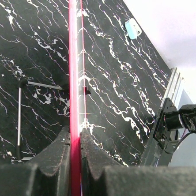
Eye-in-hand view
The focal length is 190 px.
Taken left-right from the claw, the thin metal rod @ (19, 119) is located 109mm to the left.
